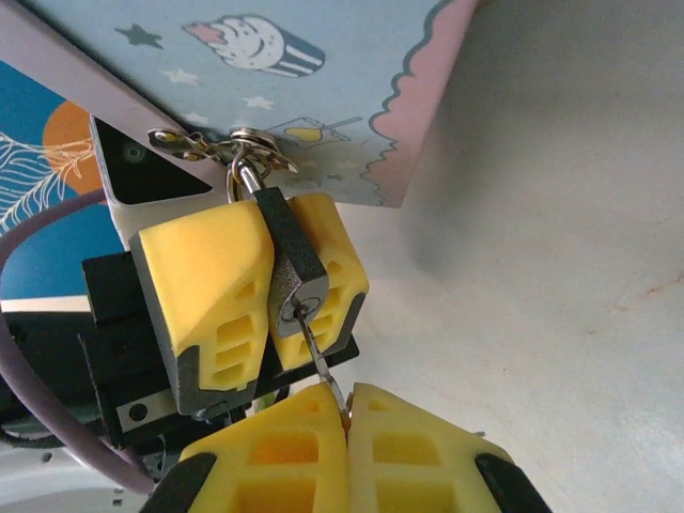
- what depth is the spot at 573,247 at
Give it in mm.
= 121
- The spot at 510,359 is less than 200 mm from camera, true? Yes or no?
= yes
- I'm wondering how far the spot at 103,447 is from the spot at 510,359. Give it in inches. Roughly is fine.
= 6
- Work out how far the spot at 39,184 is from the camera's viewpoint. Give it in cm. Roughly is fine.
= 59
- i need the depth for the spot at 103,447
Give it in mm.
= 147
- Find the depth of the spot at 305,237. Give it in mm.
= 98
